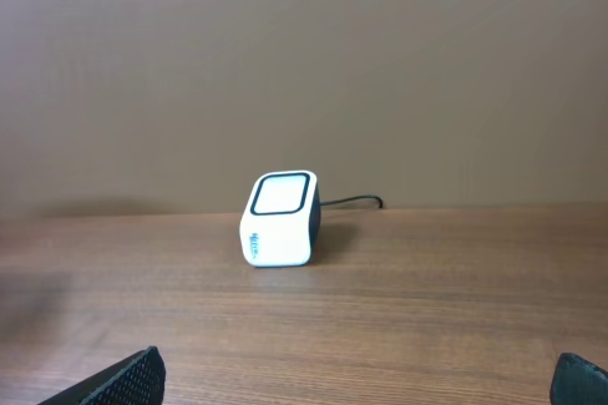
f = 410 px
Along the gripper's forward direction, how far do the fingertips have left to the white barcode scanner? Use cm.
37.8
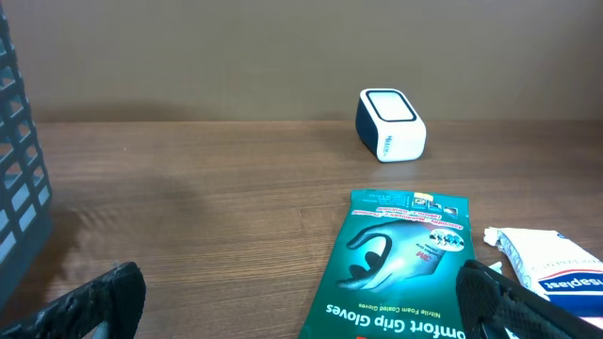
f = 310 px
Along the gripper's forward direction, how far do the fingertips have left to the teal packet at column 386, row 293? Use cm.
12.1
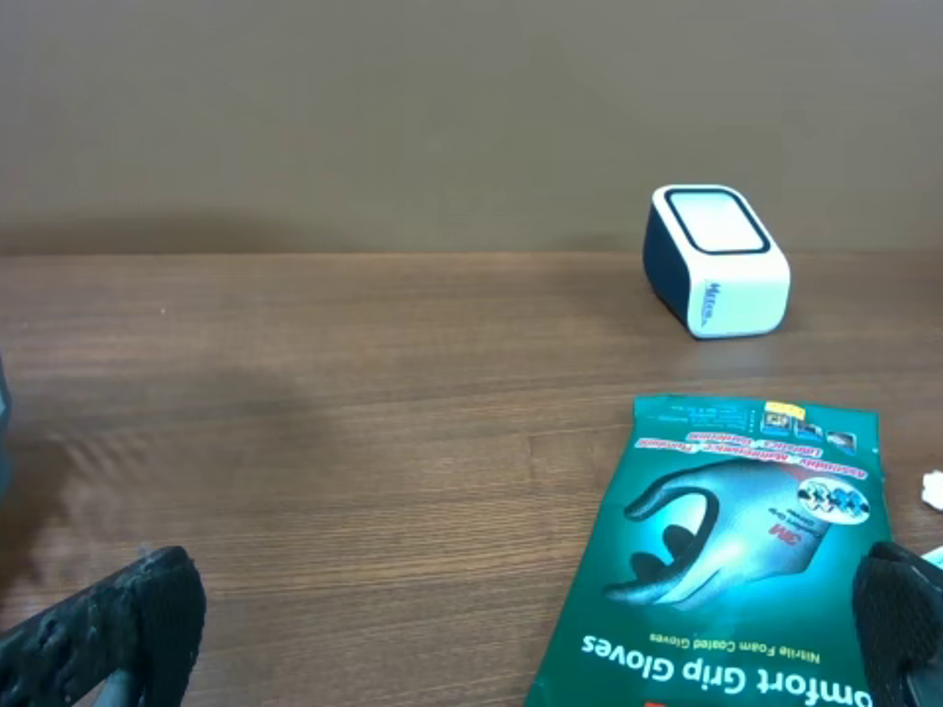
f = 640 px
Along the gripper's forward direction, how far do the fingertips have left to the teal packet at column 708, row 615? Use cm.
11.9
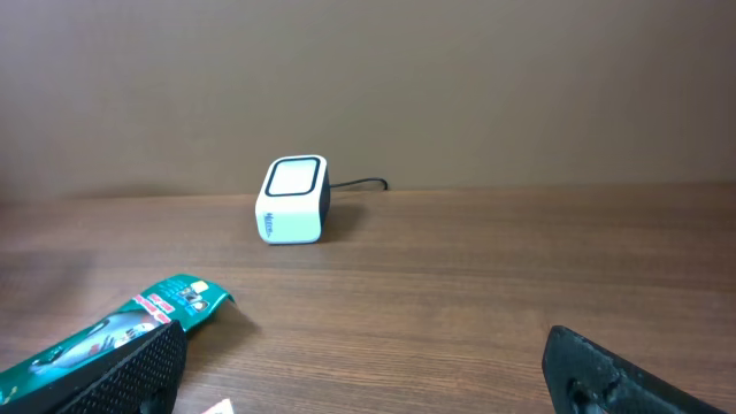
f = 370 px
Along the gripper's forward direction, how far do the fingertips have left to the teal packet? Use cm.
22.6
